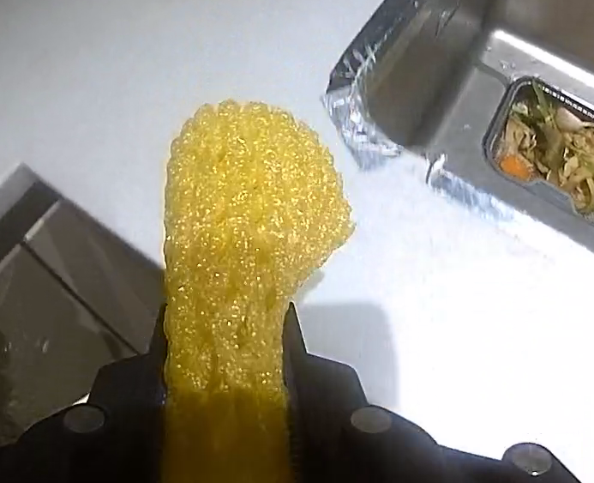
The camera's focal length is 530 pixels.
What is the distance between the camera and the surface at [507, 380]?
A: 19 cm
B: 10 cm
A
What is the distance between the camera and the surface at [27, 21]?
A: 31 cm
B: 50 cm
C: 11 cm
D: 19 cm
A
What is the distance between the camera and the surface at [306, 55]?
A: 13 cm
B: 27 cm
B
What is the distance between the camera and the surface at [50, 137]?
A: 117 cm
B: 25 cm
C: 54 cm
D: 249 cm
B
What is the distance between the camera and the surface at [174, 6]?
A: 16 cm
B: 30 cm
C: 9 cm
B
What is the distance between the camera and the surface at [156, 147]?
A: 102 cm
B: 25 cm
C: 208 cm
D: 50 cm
B
